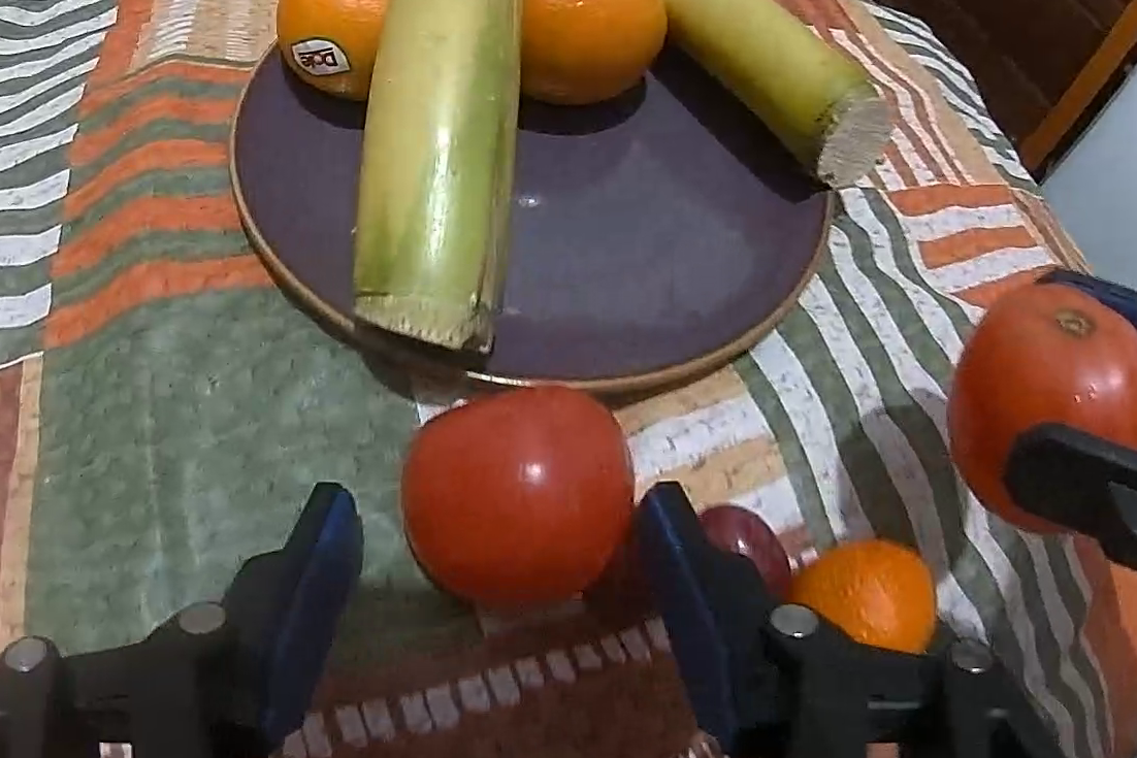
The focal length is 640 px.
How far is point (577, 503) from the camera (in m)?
0.11
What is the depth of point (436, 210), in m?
0.13
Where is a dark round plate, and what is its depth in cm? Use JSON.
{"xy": [668, 230], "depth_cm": 18.6}
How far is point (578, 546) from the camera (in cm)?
10.6
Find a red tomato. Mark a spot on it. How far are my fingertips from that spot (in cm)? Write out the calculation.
Where the fingertips would meet: at (500, 500), depth ≈ 13.1 cm
Red tomato: at (519, 482), depth ≈ 10.5 cm
Forward = object depth − fingertip depth = 10.5 − 13.1 = -2.6 cm
Right of the fingertips ≈ 0.3 cm
Down from the fingertips ≈ -1.0 cm
Straight-line distance = √(forward² + right² + down²) = √((-2.6)² + 0.3² + (-1.0)²) = 2.8 cm
